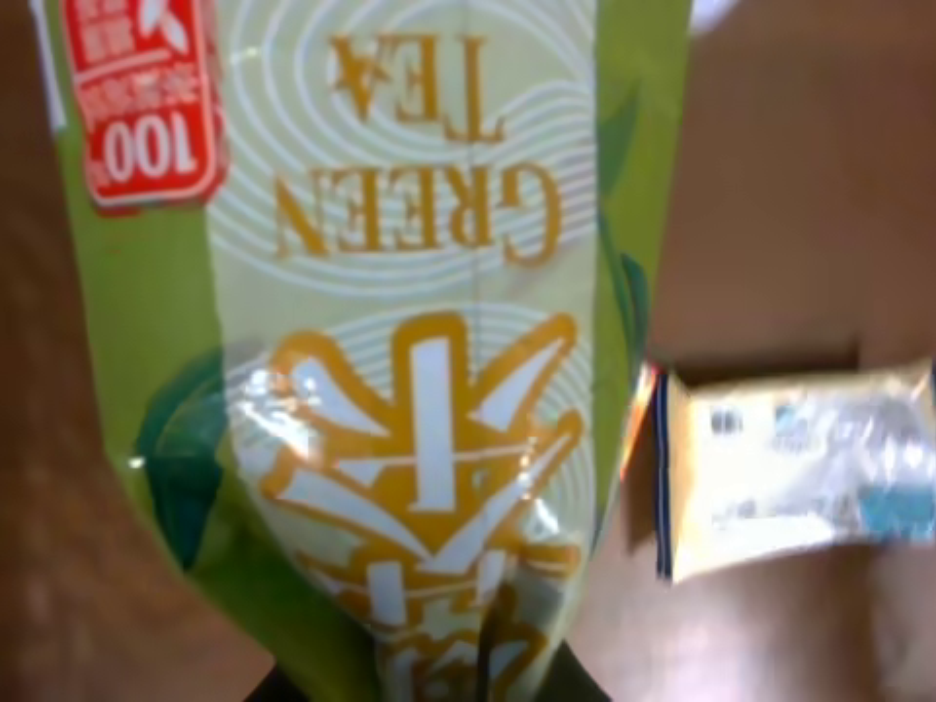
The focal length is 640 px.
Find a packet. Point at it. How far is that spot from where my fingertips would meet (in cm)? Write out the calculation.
Where the fingertips would meet: pixel (427, 577), depth ≈ 9.5 cm
Packet: pixel (804, 455), depth ≈ 41.6 cm
Forward = object depth - fingertip depth = 41.6 - 9.5 = 32.1 cm
Right of the fingertips ≈ 24.6 cm
Down from the fingertips ≈ 3.4 cm
Straight-line distance = √(forward² + right² + down²) = √(32.1² + 24.6² + 3.4²) = 40.6 cm
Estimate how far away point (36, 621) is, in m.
0.36
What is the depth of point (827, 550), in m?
0.47
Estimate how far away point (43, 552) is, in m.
0.36
